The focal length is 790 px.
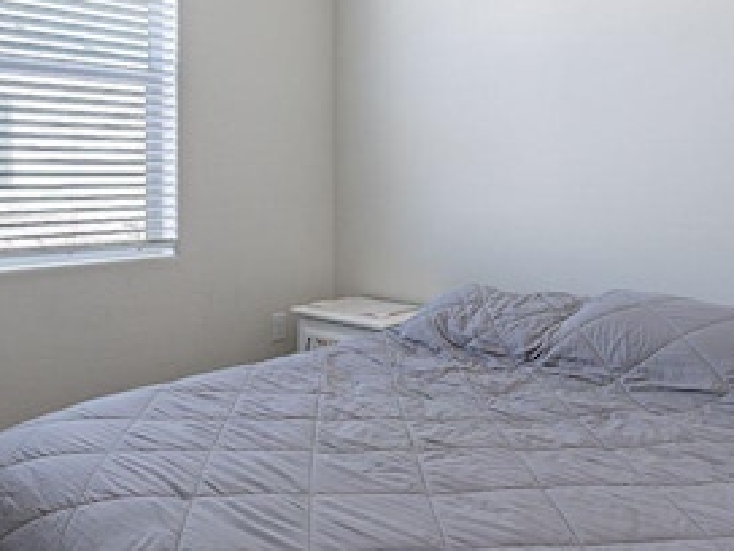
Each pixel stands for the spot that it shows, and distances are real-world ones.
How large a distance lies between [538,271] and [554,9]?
0.97 metres

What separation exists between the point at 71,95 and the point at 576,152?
1.82 metres

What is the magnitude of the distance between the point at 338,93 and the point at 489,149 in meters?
0.90

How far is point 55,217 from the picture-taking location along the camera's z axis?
9.19ft

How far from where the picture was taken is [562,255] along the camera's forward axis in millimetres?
2880

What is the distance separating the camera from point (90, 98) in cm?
283

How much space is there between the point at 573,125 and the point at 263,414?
162 cm

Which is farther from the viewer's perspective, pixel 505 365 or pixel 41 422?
pixel 505 365

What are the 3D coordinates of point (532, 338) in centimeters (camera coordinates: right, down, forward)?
(49, 18, 235)

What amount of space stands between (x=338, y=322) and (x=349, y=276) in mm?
543

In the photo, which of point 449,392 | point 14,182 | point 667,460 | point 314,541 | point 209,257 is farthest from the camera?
point 209,257

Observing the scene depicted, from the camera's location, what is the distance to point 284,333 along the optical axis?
357 cm

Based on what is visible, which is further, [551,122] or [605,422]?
[551,122]

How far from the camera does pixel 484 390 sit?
2.07m

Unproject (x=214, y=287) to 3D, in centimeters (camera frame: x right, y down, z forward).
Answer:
(-62, 4, 328)

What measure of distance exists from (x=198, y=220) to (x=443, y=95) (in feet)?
3.68

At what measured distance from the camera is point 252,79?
3298 millimetres

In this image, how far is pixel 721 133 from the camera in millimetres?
2421

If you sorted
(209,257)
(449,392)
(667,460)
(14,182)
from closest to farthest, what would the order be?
1. (667,460)
2. (449,392)
3. (14,182)
4. (209,257)

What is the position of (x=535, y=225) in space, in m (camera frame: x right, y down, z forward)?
(0.64, -0.20, 2.95)

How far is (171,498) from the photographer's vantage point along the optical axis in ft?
4.54

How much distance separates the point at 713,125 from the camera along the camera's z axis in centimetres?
244

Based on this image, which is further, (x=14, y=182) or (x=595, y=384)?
(x=14, y=182)
